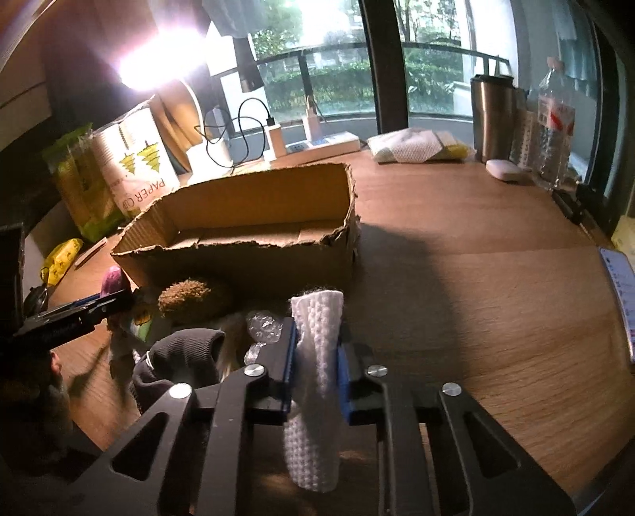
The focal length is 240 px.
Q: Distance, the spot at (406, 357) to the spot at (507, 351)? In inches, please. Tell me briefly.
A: Between the spot at (406, 357) and the spot at (507, 351), the distance is 3.2 in.
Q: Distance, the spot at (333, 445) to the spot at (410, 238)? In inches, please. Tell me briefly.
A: Between the spot at (333, 445) and the spot at (410, 238), the distance is 8.1 in.
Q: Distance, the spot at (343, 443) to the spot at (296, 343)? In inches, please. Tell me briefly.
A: Between the spot at (343, 443) and the spot at (296, 343), the distance is 3.1 in.
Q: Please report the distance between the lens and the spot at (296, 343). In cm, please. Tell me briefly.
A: Measured from the camera, the spot at (296, 343) is 10.3 cm away.
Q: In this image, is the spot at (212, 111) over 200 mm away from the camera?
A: Yep.
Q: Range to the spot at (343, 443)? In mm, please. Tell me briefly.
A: The range from the camera to the spot at (343, 443) is 116 mm.
